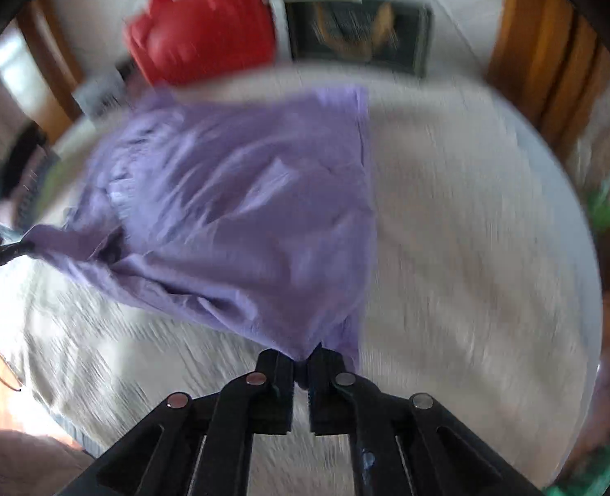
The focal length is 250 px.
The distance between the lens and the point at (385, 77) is 0.41 metres.
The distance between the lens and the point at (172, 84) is 0.43 metres.
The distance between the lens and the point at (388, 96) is 0.37 metres.
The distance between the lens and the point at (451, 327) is 0.19 metres.
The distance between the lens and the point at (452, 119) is 0.34 metres.
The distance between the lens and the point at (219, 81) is 0.45 metres.
